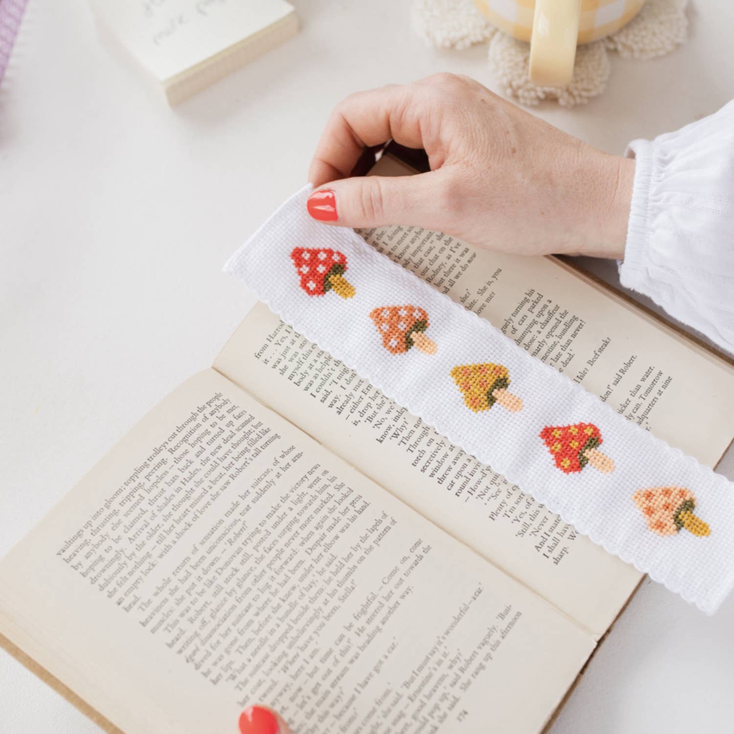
Tell me the width of the book page at (456, 475) in the real world.
Around 123 millimetres.

In the real world, how long is the book page at (456, 475)?
Around 213 millimetres.

Tell me how far it is between the ruffled cuff at (638, 215) and the book page at (456, 475).
Around 133 millimetres.

What's the depth of the book page at (456, 475) in this frame?
Around 463 millimetres.

How far back from the lens is the ruffled cuff at (638, 215)?
Around 470 millimetres.

